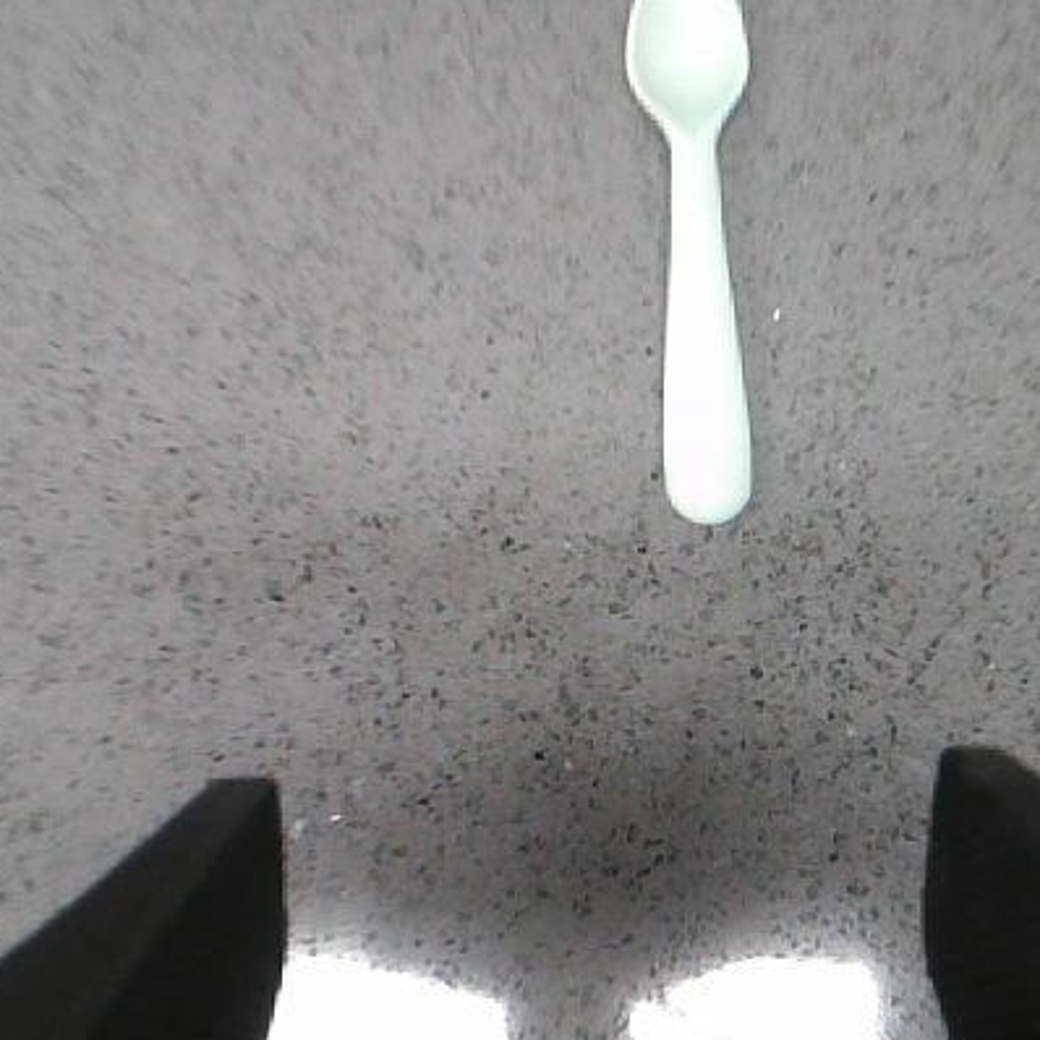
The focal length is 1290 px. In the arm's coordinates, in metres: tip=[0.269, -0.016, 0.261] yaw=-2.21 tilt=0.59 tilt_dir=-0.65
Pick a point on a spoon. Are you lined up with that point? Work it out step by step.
Spoon: pixel (685, 48)
Where the gripper would land: (577, 816)
Offset right in the picture ≈ 0.027 m
Offset up in the picture ≈ 0.197 m
Picture right, in the arm's axes = (cos(yaw), sin(yaw)) = (cos(-2.21), sin(-2.21)) = (-0.597, -0.803)
Picture up, in the arm's axes = (-sin(yaw), cos(yaw)) = (0.803, -0.597)
Move = offset right × picture right + offset up × picture up = 0.027 × (-0.597, -0.803) + 0.197 × (0.803, -0.597) = (0.142, -0.139) m
Goal = tip + move = (0.269, -0.016) + (0.142, -0.139) = (0.411, -0.155) m
Length of the move = √(0.142² + (-0.139)²) = 0.199 m
Lined up (within 0.02 m)? 0.199 ≥ 0.02, so no
